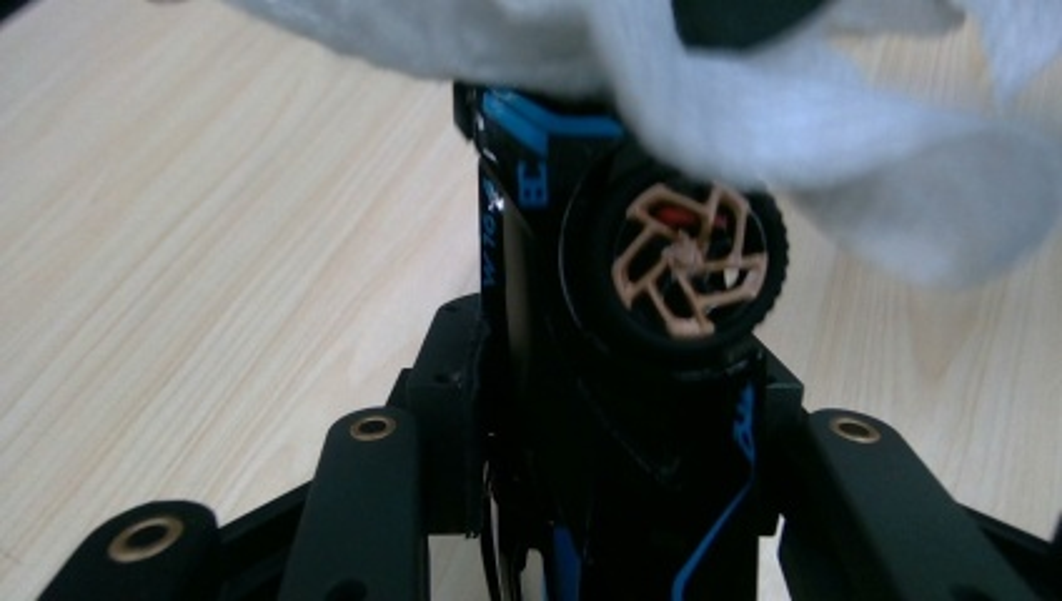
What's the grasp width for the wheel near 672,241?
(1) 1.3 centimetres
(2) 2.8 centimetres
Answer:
2
